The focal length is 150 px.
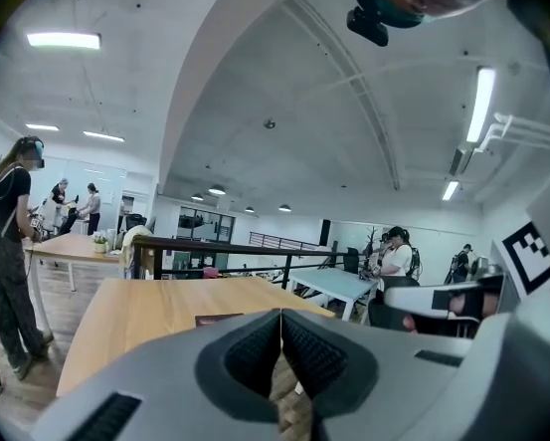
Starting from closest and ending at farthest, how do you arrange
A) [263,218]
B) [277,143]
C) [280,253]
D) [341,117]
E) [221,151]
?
[280,253] < [341,117] < [277,143] < [221,151] < [263,218]

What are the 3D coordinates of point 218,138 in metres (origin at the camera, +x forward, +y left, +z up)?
(3.592, 1.461, 2.147)

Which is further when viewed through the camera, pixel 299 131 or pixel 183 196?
pixel 183 196

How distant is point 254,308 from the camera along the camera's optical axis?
2.406 ft

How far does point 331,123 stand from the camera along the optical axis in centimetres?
261.7

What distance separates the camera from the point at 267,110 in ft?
8.549

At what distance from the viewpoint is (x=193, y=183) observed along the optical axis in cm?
607.1

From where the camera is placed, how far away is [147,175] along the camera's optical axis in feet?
13.347

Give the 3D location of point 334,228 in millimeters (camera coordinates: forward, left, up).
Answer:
(5894, -2440, -301)

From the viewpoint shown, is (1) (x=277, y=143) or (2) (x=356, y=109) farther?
(1) (x=277, y=143)

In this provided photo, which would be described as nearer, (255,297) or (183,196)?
(255,297)

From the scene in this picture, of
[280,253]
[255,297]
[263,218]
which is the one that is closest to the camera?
[255,297]

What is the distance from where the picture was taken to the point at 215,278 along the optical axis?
44.01 inches

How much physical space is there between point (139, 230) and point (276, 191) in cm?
610.6

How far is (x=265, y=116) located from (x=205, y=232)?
5.761 meters

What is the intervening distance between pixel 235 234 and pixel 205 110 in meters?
5.704

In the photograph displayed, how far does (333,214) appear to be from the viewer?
18.068 feet

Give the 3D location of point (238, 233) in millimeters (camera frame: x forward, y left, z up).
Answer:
(7479, 1871, -645)

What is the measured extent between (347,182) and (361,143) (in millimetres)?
2197

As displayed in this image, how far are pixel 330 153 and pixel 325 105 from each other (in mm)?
1536

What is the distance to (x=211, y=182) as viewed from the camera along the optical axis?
640.2 centimetres

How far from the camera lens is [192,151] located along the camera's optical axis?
418.6 centimetres

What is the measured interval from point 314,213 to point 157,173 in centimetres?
579.5
